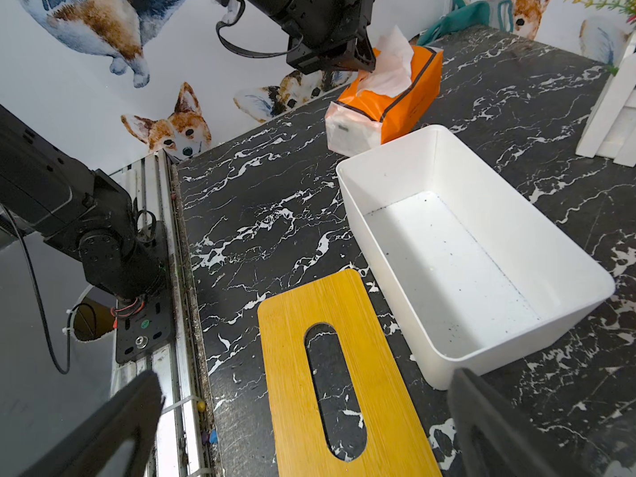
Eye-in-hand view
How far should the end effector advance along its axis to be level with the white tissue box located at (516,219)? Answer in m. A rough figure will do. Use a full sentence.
The approach-axis offset between the TCP and the white tissue box located at (516,219) is 0.18 meters.
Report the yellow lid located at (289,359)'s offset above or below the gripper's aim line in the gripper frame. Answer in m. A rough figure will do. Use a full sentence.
The up/down offset of the yellow lid located at (289,359) from the tool axis, in the gripper frame, is 0.17 meters down.
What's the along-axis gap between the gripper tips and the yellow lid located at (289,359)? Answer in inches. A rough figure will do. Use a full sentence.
Depth-wise, along the approach, the yellow lid located at (289,359) lies in front of the fingers by 6 inches.
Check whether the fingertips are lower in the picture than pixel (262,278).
Yes.
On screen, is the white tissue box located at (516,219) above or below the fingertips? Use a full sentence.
The white tissue box located at (516,219) appears above the fingertips in the shot.
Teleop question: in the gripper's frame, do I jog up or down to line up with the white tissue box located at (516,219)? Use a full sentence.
To aim directly at the white tissue box located at (516,219), the end effector must shift, in its own frame, down.
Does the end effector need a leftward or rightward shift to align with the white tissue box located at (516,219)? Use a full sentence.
For alignment with the white tissue box located at (516,219), the direction of travel is right.
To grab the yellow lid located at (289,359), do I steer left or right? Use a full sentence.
The yellow lid located at (289,359) is positioned to the gripper's left.
